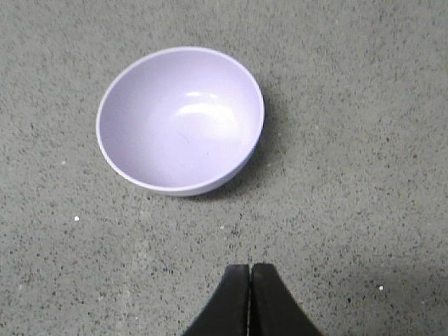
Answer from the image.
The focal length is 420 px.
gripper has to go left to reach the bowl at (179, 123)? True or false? true
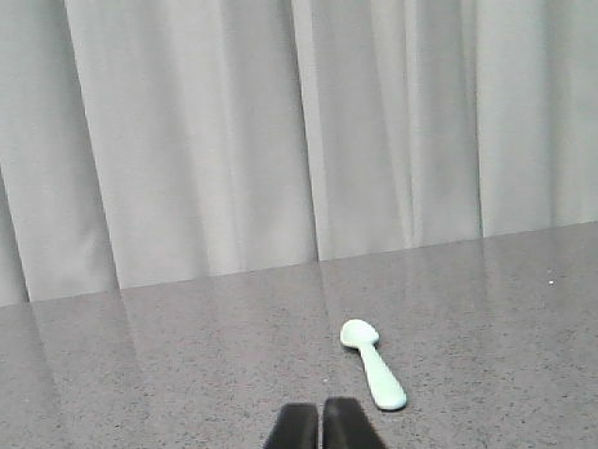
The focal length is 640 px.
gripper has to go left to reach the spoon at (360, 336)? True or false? false
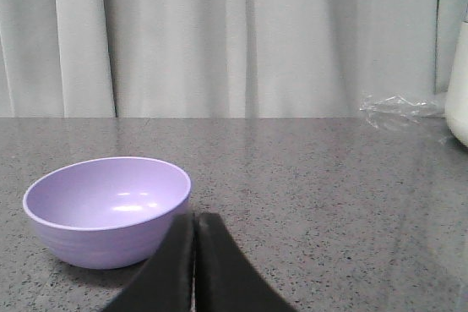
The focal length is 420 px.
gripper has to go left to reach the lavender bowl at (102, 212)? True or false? true
